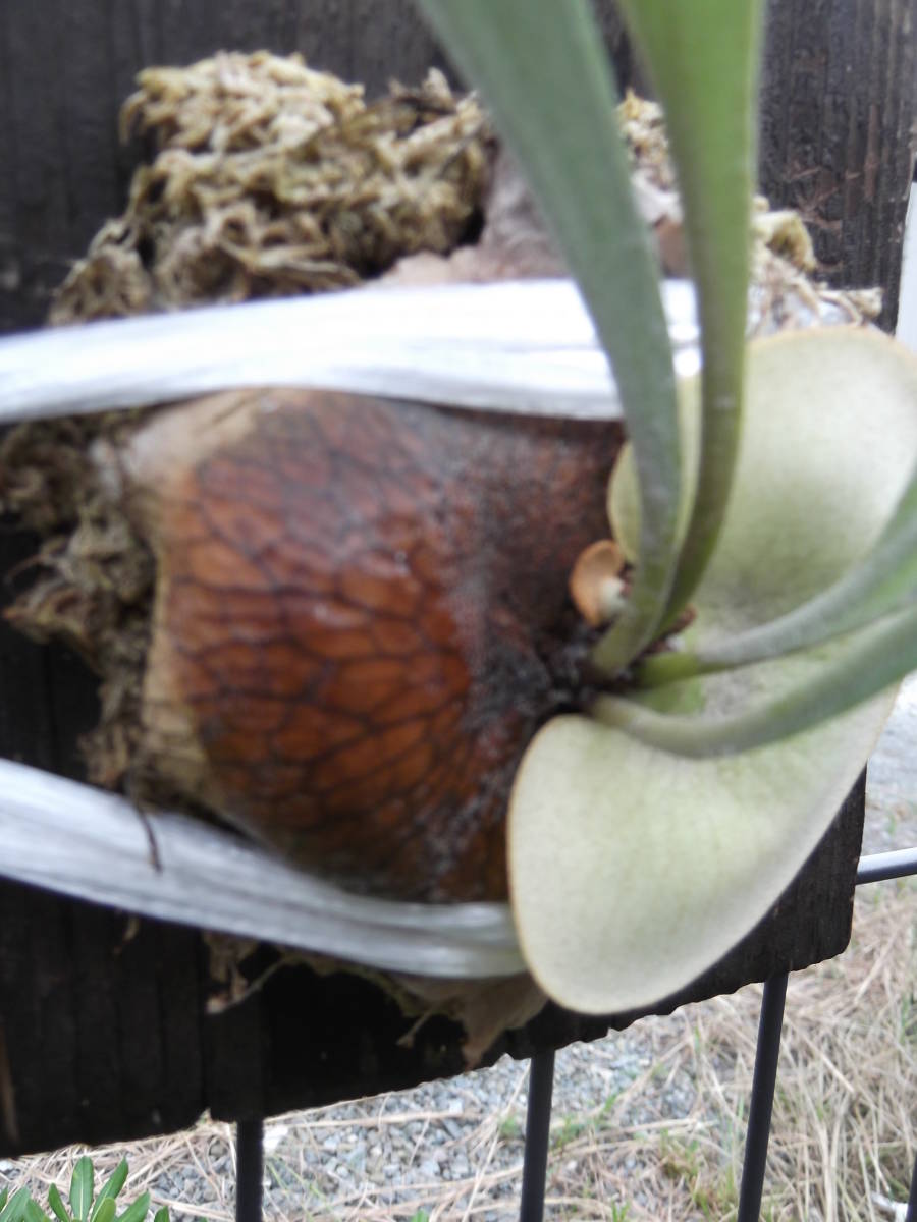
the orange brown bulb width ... 7.9 centimetres
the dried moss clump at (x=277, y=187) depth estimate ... 24.2 centimetres
